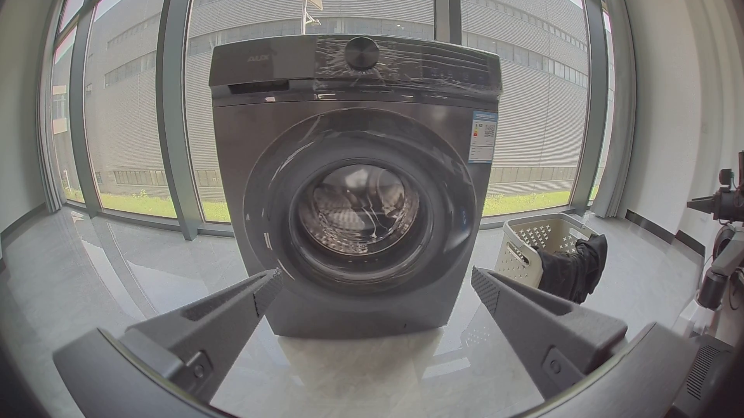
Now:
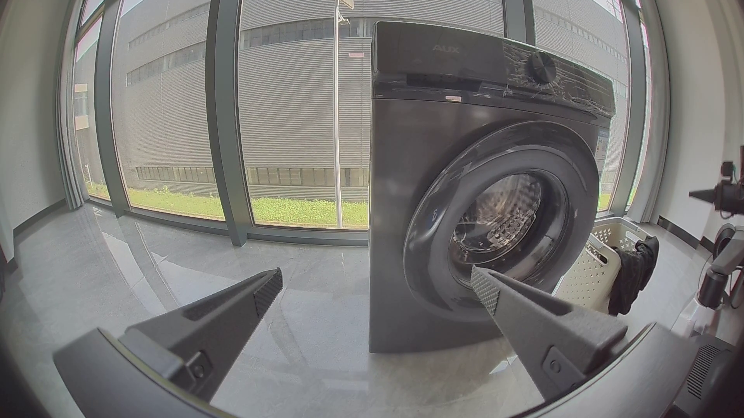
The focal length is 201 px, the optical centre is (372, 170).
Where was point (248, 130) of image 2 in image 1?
[195, 133]
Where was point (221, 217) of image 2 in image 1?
[174, 214]
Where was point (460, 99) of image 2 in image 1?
[274, 99]
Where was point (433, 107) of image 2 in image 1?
[253, 110]
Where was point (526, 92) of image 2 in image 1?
[342, 82]
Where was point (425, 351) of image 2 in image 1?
[328, 340]
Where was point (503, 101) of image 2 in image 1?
[316, 95]
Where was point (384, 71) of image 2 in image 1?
[213, 87]
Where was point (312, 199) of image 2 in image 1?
hidden
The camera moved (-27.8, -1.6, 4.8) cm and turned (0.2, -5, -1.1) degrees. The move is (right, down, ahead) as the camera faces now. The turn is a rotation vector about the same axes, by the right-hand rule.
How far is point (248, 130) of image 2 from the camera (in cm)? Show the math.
Match in image 1: (195, 133)
Lens distortion: too large to triangulate
Depth by eye ≈ 96.1 cm
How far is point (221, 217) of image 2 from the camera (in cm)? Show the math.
Match in image 1: (174, 214)
Lens distortion: too large to triangulate
Depth by eye ≈ 110.7 cm
